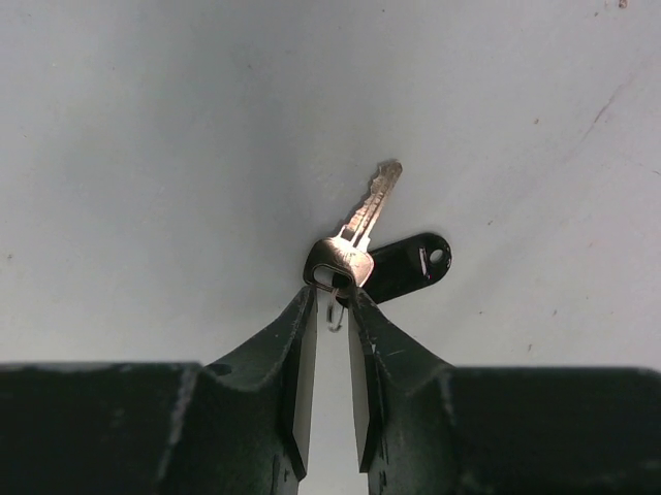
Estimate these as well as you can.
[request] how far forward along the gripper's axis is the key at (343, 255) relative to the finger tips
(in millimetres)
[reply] 11 millimetres along the approach axis.
